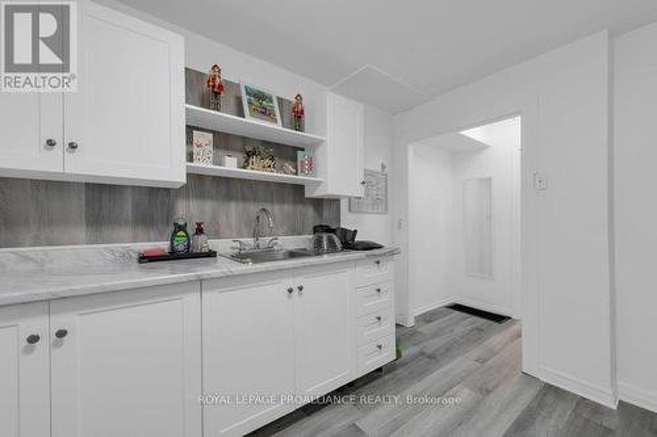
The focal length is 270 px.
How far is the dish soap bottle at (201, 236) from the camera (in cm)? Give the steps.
Edges: (199, 221), (200, 252)
Actual size ≈ 19.8 cm
Size in the image = √((200 − 199)² + (252 − 221)²) = 31 px
Depth = focal length × actual size / size in the image = 270 × 19.8 / 31 = 172.5 cm
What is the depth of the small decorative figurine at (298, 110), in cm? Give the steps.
Edges: (296, 93), (300, 131)
Actual size ≈ 31.6 cm
Size in the image = √((300 − 296)² + (131 − 93)²) = 38 px
Depth = focal length × actual size / size in the image = 270 × 31.6 / 38 = 224.5 cm
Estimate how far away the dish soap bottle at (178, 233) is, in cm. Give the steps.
Edges: (182, 217), (179, 253)
Actual size ≈ 22.5 cm
Size in the image = √((182 − 179)² + (253 − 217)²) = 36 px
Depth = focal length × actual size / size in the image = 270 × 22.5 / 36 = 168.8 cm
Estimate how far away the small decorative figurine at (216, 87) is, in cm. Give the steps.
Edges: (214, 64), (219, 111)
Actual size ≈ 31.5 cm
Size in the image = √((219 − 214)² + (111 − 64)²) = 47 px
Depth = focal length × actual size / size in the image = 270 × 31.5 / 47 = 181.0 cm
